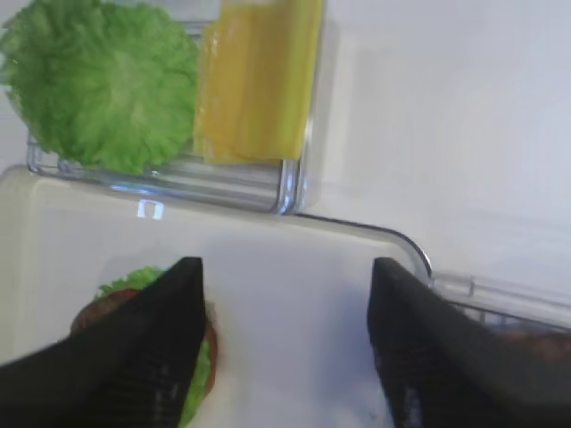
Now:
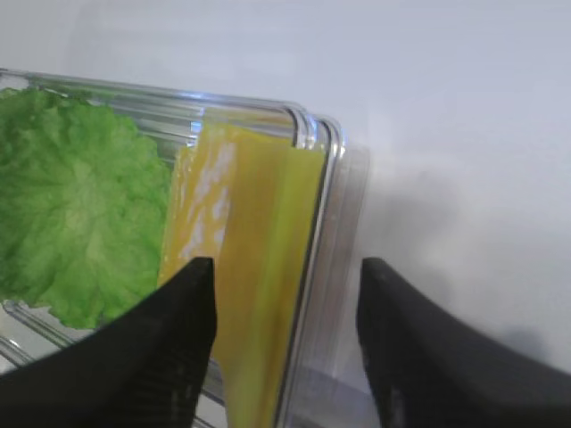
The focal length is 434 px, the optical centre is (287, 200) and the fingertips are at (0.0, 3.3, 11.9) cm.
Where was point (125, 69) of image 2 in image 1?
out of view
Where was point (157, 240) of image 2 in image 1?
[189, 99]
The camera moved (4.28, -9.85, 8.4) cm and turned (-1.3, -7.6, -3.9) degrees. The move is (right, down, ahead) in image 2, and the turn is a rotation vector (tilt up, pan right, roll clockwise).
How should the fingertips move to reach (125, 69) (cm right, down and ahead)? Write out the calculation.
Same point in image 1: out of view, so can't triangulate
Depth by eye ≈ 27.4 cm
Right of the camera = (x - centre x) * depth / focal length = (125 - 287) * 27.4 / 434 = -10.2 cm
Down from the camera = (y - centre y) * depth / focal length = (69 - 200) * 27.4 / 434 = -8.3 cm
From the fingertips = (right, down, depth) - fingertips = (-10.2, -8.3, 27.4) - (0.0, 3.3, 11.9) = (-10.2, -11.6, 15.5) cm
Between the fingers? no
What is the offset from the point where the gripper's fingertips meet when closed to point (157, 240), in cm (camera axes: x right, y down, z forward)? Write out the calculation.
Same point in image 1: (189, 99)
Lens distortion: small
Corrected for the turn = (189, 99) rotated by (1.3, 7.6, 3.9) degrees = (255, 86)
Shift in y = 86 - 240 = -154 px
Pixels from centre = 86 - 200 = -114 px
Depth = (focal length * move down - pixels from centre * move ahead) / shift = (434 * (-9.85) - (-114) * 8.4) / (-154) = (-4274.9 - (-957.6)) / (-154) = -3317.3 / (-154) = 21.5 cm
Right of the camera = (x - centre x) * depth / focal length = (157 - 287) * 21.5 / 434 = -6.4 cm
Down from the camera = (y - centre y) * depth / focal length = (240 - 200) * 21.5 / 434 = 2.0 cm
From the fingertips = (right, down, depth) - fingertips = (-6.4, 2.0, 21.5) - (0.0, 3.3, 11.9) = (-6.4, -1.3, 9.6) cm
Between the fingers? no
